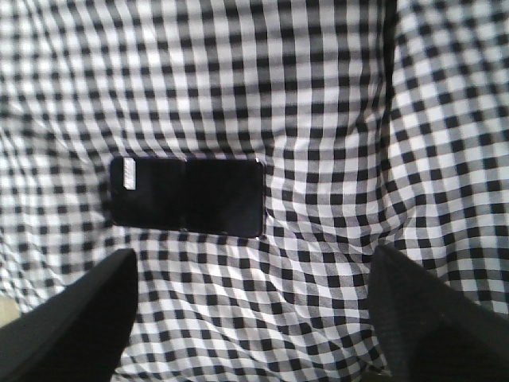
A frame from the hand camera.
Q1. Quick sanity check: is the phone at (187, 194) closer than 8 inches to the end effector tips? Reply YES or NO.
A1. NO.

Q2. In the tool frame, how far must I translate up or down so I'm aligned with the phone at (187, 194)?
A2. Down 3.2 inches.

